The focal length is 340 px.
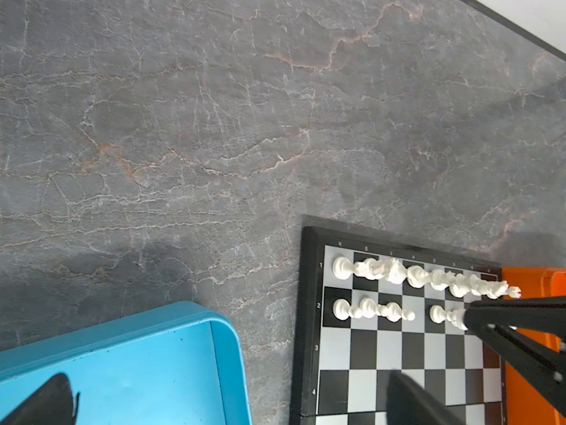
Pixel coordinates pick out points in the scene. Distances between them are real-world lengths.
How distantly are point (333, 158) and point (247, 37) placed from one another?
135mm

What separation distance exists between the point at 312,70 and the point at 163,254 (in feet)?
0.73

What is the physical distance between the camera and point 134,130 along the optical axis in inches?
9.36

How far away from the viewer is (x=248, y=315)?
0.905 ft

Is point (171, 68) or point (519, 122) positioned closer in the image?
point (171, 68)

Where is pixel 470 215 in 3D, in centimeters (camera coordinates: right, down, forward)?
(22.5, 0.2, 45.6)

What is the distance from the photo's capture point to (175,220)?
249 millimetres

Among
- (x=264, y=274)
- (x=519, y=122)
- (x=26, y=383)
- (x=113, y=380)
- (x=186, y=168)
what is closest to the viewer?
(x=26, y=383)

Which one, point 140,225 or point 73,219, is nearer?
point 73,219

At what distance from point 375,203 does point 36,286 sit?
0.31 metres

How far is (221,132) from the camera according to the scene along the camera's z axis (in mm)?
277

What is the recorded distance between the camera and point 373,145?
0.38 metres

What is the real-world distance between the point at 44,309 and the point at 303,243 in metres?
0.21

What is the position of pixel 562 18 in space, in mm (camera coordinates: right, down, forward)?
(443, -296, 609)

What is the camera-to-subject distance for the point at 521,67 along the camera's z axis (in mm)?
567

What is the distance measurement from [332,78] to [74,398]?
0.34m

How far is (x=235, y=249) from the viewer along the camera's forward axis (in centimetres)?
27.5

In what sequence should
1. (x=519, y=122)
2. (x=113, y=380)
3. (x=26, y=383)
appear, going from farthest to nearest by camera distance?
(x=519, y=122)
(x=113, y=380)
(x=26, y=383)

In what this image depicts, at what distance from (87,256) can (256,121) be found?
0.17 meters

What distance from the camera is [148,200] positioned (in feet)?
0.79

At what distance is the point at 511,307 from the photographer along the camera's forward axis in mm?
277

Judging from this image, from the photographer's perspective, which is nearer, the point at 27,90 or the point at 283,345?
the point at 27,90

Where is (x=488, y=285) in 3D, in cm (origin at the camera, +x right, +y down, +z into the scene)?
(21.8, 7.4, 41.0)
